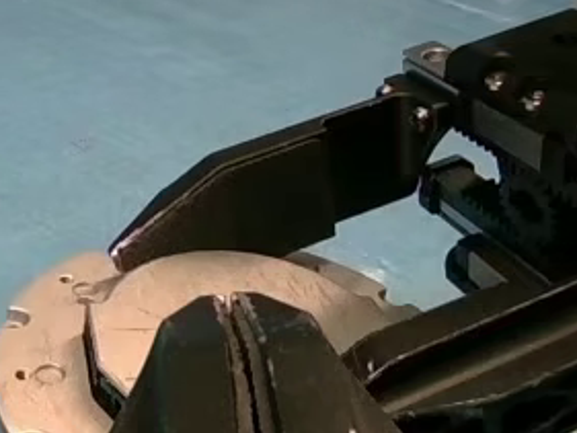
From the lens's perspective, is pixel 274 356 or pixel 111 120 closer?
pixel 274 356

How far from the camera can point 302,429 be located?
7.2 cm

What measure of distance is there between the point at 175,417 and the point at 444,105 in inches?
4.34

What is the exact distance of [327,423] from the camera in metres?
0.073

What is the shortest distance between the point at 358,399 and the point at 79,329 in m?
0.077

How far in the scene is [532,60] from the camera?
0.155 meters

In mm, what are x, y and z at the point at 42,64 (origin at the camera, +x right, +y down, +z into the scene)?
(-113, -70, 362)

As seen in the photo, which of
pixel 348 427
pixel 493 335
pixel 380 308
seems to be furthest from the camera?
pixel 380 308

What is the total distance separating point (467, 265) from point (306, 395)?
0.338ft

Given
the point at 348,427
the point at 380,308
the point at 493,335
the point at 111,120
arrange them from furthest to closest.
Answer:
the point at 111,120
the point at 380,308
the point at 493,335
the point at 348,427

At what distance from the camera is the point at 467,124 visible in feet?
0.540

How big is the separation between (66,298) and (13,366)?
0.059 ft

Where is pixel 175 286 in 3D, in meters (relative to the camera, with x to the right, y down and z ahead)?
(-0.020, 0.013, 0.143)

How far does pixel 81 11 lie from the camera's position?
0.435 m

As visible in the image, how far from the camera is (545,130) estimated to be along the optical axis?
5.66 inches

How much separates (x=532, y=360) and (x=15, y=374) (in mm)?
81

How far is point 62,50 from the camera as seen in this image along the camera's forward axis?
0.382 m

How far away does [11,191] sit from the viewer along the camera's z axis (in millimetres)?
257

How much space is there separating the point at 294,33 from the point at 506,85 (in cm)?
33.3

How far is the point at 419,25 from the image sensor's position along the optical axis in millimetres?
541

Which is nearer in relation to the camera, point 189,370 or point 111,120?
point 189,370

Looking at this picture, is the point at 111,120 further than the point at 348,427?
Yes

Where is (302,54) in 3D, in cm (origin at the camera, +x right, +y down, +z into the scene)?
(0.7, -8.7, 44.3)
